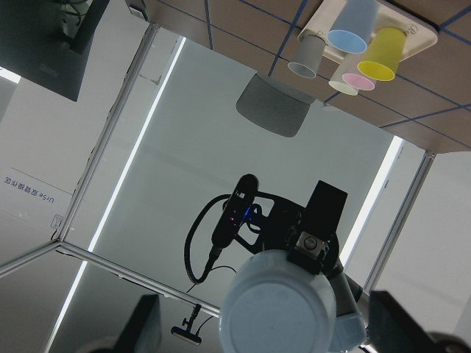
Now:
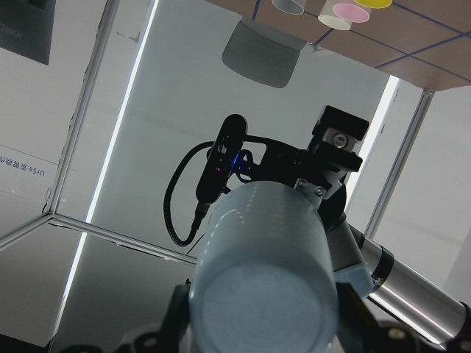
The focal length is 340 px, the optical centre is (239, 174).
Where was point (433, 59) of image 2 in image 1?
[433, 125]
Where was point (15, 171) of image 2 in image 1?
[26, 196]
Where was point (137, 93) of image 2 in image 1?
[153, 131]
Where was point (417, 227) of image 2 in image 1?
[419, 285]
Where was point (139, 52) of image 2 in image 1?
[158, 94]
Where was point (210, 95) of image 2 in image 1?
[221, 139]
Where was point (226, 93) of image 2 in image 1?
[237, 137]
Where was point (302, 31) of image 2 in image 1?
[313, 90]
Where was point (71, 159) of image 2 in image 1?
[85, 190]
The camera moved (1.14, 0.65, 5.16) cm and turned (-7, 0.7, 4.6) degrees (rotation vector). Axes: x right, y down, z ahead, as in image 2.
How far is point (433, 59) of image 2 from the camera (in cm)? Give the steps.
Match in image 1: (433, 125)
Lens distortion: small
Corrected for the turn = (433, 125) rotated by (7, -0.7, -4.6) degrees = (427, 66)
Disparity in y = 66 - 59 = 7 px, too small to triangulate
Depth ~ 99.5 cm
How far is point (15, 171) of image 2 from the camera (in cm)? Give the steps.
Match in image 1: (26, 196)
Lens distortion: small
Corrected for the turn = (26, 196) rotated by (7, -0.7, -4.6) degrees = (22, 172)
Disparity in x = 22 - 15 = 7 px, too small to triangulate
Depth ~ 231.0 cm
